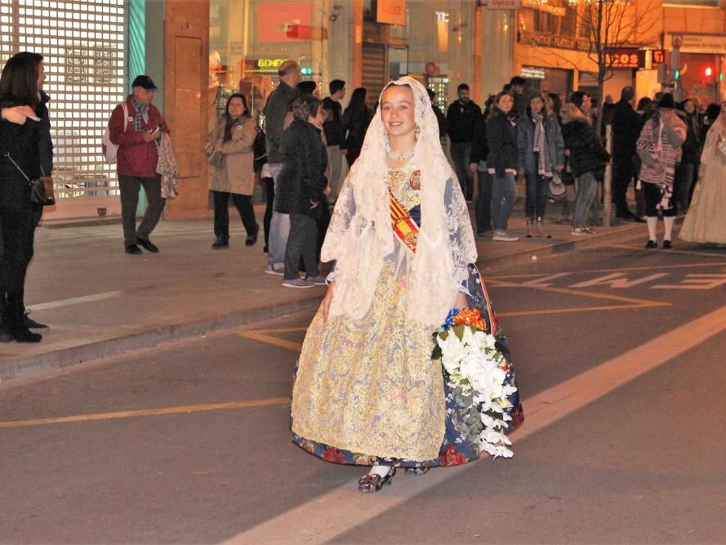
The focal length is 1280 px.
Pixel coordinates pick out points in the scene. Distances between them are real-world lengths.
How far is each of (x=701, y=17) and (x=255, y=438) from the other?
3906cm

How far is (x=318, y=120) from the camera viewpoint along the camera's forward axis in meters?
11.7

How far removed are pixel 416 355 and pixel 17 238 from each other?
4190 millimetres

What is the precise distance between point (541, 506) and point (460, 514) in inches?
15.1

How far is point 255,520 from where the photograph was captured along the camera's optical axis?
5.42 m

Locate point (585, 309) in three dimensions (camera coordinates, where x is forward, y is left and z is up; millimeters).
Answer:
(11409, -1986, -329)

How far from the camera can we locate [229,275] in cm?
1268

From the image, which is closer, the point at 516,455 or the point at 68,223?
the point at 516,455

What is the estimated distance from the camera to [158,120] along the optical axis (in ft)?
46.7

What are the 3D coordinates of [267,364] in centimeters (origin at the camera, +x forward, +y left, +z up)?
(891, 67, -64)

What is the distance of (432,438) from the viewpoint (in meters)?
5.71

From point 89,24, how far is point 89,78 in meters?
0.73

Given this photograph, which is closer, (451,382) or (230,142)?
(451,382)

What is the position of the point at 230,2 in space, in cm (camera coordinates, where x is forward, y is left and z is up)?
(2098, 217, 442)

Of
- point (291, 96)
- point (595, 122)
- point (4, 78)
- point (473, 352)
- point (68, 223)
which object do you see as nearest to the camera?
point (473, 352)

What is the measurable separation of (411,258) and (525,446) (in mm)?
1371

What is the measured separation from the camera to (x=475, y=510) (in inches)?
219

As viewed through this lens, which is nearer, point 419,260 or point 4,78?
point 419,260

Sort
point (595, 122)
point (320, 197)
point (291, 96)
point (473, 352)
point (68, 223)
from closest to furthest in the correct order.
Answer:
point (473, 352), point (320, 197), point (291, 96), point (68, 223), point (595, 122)

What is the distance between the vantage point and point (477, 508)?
5593 millimetres

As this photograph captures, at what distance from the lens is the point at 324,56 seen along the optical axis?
23134 mm

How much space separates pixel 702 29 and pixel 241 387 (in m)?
37.9

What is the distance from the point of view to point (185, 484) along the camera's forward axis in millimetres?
5974
